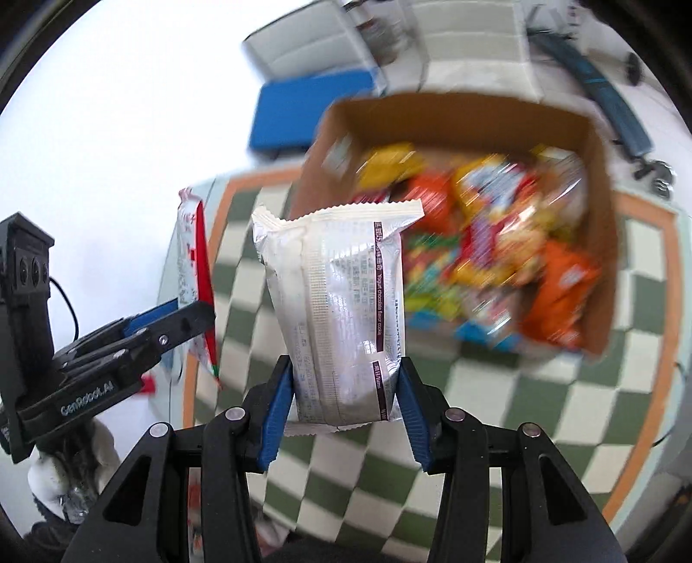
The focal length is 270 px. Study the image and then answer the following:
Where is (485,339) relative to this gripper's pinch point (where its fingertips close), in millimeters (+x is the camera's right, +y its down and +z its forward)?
(160, 12, 141)

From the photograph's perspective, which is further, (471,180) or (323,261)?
(471,180)

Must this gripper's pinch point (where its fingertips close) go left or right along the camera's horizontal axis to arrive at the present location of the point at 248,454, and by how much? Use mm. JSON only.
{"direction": "left", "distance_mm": 28}

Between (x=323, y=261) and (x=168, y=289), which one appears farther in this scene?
(x=168, y=289)

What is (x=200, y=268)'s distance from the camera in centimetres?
13.1

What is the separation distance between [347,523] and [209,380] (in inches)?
15.27

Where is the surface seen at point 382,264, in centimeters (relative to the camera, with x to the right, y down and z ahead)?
(1.5, -1.2, 10.2)

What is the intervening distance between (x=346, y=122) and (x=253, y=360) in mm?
411

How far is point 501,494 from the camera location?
230mm

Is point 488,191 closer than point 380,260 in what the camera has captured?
No

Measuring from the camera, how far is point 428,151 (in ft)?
1.087

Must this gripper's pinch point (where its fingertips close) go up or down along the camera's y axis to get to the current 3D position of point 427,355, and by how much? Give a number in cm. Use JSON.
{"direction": "down", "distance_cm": 3.6}

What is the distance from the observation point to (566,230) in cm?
21.6

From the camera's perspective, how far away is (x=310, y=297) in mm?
101

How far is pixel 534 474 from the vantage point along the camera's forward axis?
4.5cm

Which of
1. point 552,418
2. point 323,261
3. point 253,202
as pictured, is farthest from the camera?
point 253,202

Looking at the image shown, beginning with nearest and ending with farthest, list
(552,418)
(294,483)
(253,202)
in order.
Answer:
(552,418) → (294,483) → (253,202)

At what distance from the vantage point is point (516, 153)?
27.5cm

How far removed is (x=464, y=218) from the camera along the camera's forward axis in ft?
0.911

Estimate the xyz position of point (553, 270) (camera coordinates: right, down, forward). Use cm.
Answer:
(19.9, -2.5, 19.5)

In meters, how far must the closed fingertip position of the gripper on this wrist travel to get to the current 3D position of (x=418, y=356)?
0.212

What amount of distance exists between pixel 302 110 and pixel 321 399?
3.147ft

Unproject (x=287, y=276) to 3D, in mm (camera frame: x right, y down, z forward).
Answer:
(-22, -8, 103)

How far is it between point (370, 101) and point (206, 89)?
733 mm

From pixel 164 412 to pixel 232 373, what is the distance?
380mm

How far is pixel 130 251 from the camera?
1.842 feet

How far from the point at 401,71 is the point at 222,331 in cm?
176.0
